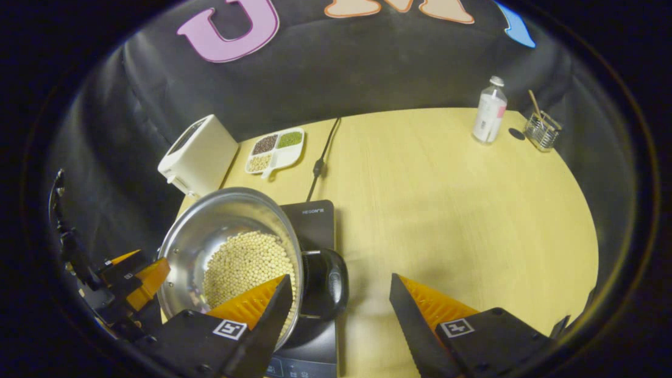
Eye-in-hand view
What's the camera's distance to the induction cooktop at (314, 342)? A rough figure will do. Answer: 17 centimetres
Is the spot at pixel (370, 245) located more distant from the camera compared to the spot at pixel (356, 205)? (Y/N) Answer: N
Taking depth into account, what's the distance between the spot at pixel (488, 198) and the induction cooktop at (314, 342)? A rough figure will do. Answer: 40 centimetres
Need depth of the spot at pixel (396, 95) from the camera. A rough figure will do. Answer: 47 centimetres
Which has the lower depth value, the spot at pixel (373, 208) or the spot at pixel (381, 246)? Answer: The spot at pixel (381, 246)
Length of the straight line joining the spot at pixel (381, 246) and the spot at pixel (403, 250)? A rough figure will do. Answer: 4 centimetres
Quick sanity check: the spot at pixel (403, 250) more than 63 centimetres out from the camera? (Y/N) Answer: N
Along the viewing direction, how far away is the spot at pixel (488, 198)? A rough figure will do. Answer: 29 centimetres
